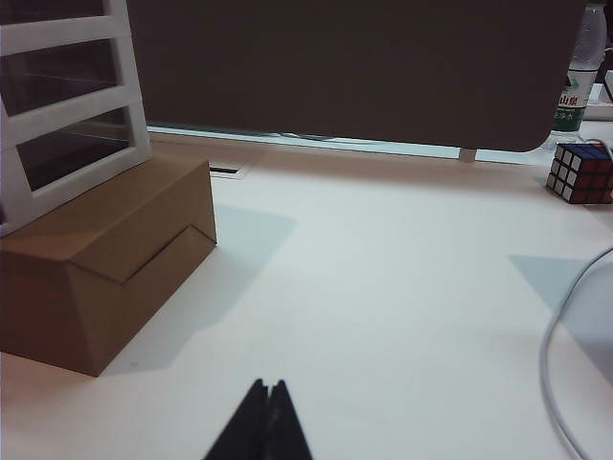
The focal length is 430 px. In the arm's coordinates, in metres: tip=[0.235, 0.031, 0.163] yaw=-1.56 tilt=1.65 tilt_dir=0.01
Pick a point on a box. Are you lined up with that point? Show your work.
Box: pixel (106, 264)
Where the gripper would land if it went straight down: below the picture
Error right in the picture ~ -0.119 m
Error up in the picture ~ 0.164 m
Picture right, in the arm's axes = (cos(yaw), sin(yaw)) = (cos(-1.56), sin(-1.56)) = (0.011, -1.000)
Picture up, in the arm's axes = (-sin(yaw), cos(yaw)) = (1.000, 0.011)
Move = error right * picture right + error up * picture up = -0.119 * (0.011, -1.000) + 0.164 * (1.000, 0.011) = (0.163, 0.121) m
New position = tip + move = (0.235, 0.031) + (0.163, 0.121) = (0.398, 0.152) m
Length of the move = sqrt(0.163**2 + 0.121**2) = 0.203 m
Lined up (within 0.02 m)? 0.203 >= 0.02, so no
